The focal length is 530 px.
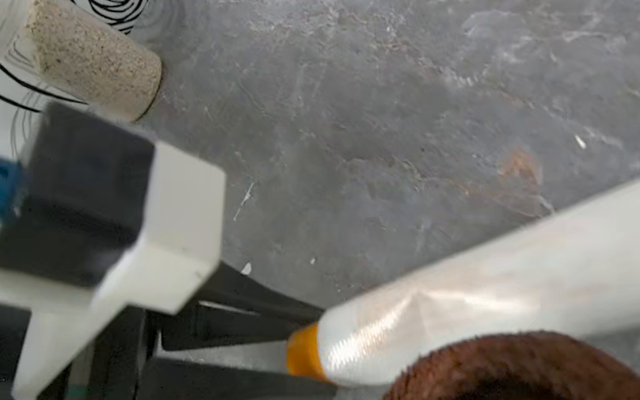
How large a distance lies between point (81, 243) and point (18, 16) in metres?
0.364

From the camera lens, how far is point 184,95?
0.455 meters

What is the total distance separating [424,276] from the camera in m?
0.200

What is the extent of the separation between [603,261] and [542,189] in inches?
1.81

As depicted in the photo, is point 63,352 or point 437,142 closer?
point 63,352

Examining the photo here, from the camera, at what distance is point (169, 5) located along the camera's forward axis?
53.8cm

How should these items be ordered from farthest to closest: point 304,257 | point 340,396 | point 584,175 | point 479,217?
point 304,257 > point 340,396 > point 479,217 > point 584,175

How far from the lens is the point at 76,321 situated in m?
0.157

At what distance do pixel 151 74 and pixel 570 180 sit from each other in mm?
393

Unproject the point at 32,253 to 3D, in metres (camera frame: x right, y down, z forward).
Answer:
(-0.063, 0.012, 0.130)

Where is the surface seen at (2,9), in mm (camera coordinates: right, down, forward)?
(-219, -124, 421)

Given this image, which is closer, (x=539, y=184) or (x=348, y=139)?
(x=539, y=184)

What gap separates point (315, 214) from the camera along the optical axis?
292 millimetres

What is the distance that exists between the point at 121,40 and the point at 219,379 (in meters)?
0.359

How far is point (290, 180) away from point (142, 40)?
0.317 m

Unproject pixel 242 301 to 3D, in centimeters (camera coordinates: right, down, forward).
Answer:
(-3.0, 3.9, 22.1)

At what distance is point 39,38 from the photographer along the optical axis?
17.15 inches

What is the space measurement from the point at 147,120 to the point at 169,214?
38.0 centimetres

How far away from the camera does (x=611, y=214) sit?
16.2 centimetres

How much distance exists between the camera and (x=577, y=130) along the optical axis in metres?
0.195

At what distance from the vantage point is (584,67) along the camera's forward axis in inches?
7.93

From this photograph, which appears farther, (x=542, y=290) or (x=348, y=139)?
(x=348, y=139)

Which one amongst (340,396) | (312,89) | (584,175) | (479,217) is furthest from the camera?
(312,89)
